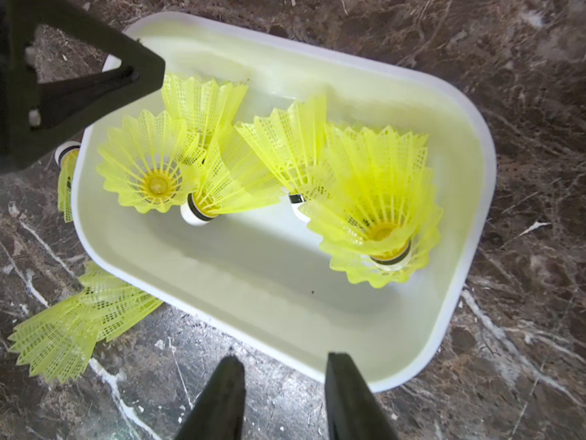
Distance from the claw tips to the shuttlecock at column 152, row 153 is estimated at 6.9 in.
